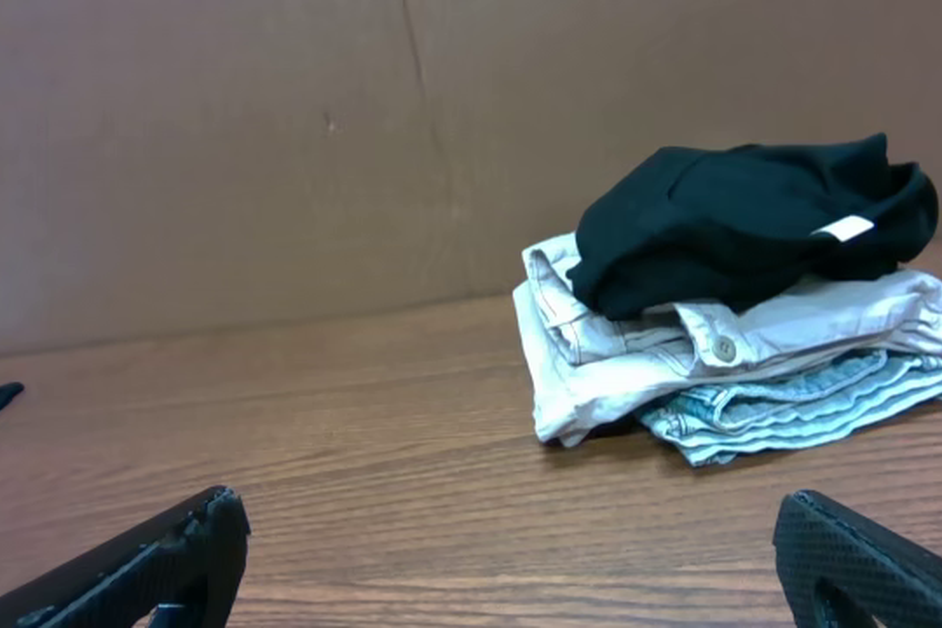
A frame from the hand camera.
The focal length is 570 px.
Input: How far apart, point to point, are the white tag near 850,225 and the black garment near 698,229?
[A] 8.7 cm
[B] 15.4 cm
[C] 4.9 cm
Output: A
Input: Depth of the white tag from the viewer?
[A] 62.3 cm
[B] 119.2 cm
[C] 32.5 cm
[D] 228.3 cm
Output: C
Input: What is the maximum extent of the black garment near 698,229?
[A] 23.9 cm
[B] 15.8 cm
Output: A
